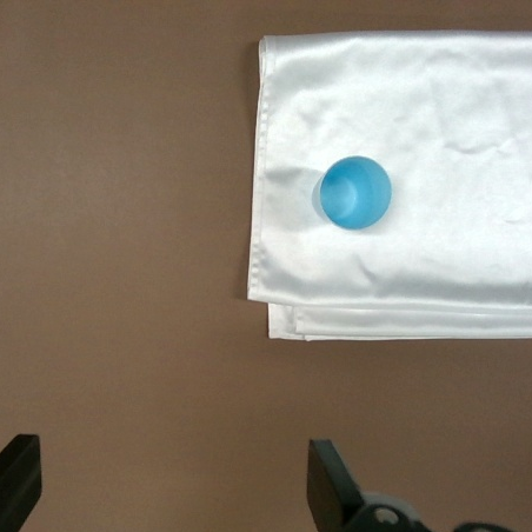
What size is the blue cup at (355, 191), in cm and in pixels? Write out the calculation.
Physical size ≈ 7.6 cm
Edge pixels: (333, 222), (377, 163)
Apparent size = √((377 - 333)² + (222 - 163)²) = 74 px
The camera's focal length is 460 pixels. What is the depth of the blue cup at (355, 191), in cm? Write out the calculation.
Depth = focal length · physical size / apparent size = 460 · 7.6 / 74 = 47.2 cm
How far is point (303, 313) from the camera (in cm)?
56.3
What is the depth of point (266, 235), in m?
0.557
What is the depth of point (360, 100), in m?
0.532
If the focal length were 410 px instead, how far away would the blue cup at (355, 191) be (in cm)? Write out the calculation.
Depth = focal length · physical size / apparent size = 410 · 7.6 / 74 = 42.1 cm
